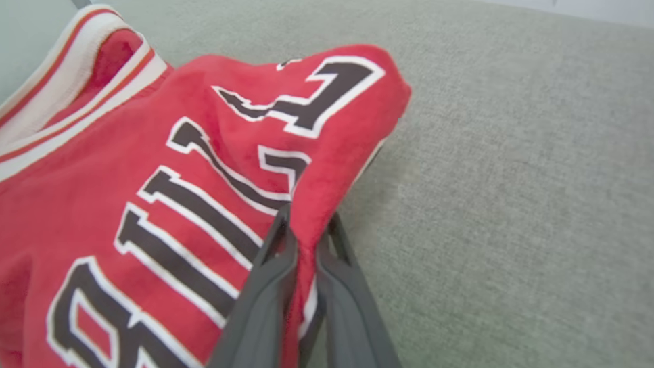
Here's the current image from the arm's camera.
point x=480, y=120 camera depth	15.8 cm
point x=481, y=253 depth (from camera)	11.8 cm
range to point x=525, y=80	17.3 cm
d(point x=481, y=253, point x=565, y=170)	5.3 cm
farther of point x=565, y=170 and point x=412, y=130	point x=412, y=130
